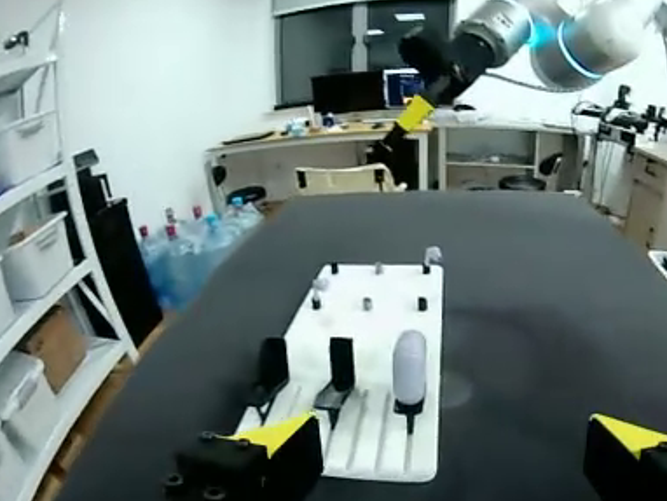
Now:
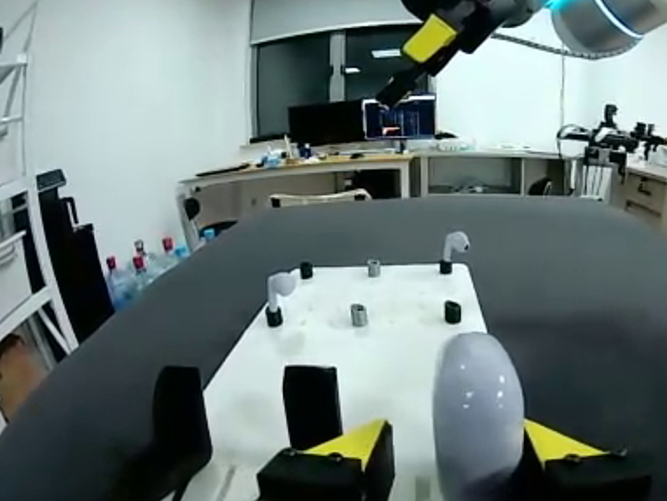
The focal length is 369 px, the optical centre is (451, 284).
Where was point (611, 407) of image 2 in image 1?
[501, 369]
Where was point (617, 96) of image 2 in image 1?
[631, 77]
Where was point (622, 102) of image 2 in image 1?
[635, 83]
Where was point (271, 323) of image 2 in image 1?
[314, 307]
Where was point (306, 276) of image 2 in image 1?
[334, 272]
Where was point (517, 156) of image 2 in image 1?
[533, 129]
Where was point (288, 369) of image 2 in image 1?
[332, 339]
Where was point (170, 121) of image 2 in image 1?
[196, 93]
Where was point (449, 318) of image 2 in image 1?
[420, 308]
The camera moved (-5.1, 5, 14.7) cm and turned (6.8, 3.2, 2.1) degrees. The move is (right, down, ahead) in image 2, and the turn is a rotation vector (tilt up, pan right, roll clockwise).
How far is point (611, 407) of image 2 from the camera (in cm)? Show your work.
Match in image 1: (501, 369)
Lens distortion: too large to triangulate
Estimated depth ≈ 16.7 cm
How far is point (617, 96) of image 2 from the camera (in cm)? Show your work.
Match in image 1: (631, 77)
Lens distortion: too large to triangulate
Estimated depth ≈ 229.9 cm
